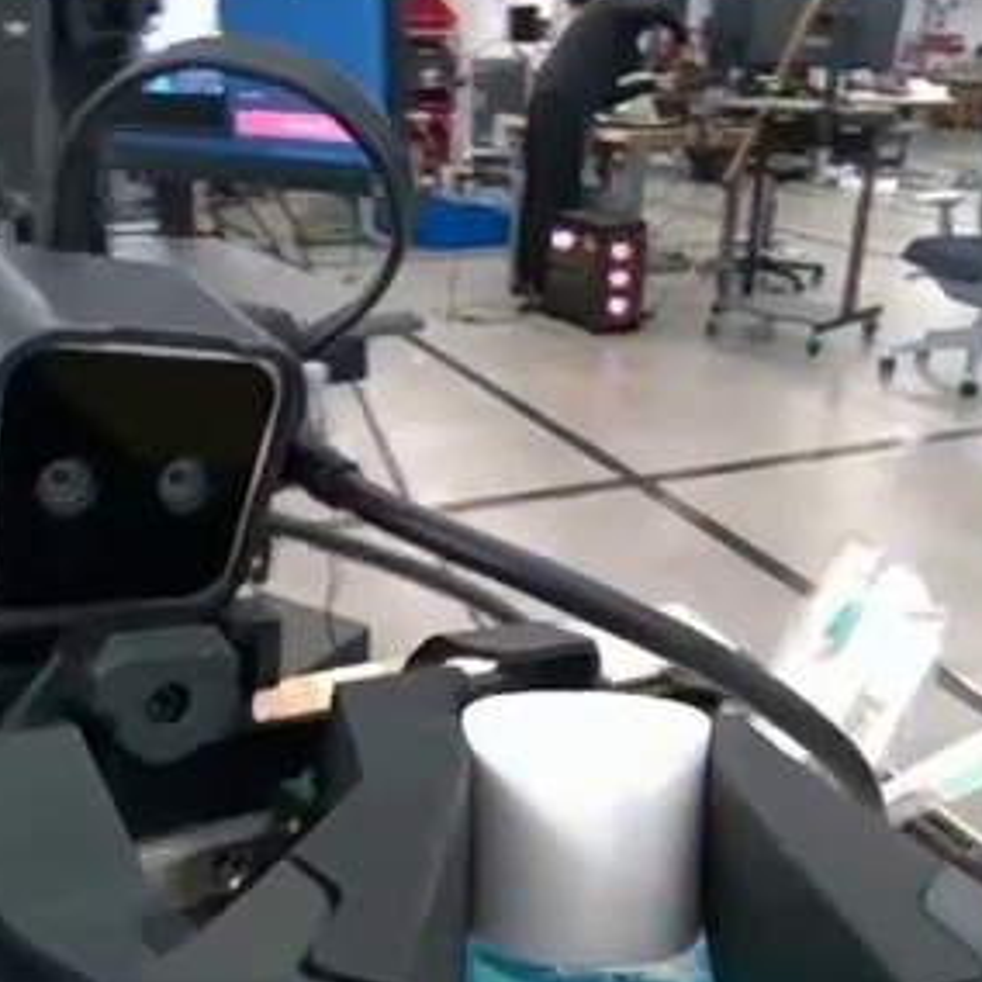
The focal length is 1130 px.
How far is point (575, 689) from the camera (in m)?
0.211
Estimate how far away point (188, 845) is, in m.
0.165
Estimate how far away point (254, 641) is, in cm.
18.1
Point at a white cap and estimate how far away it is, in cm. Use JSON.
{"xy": [586, 755], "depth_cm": 8.9}
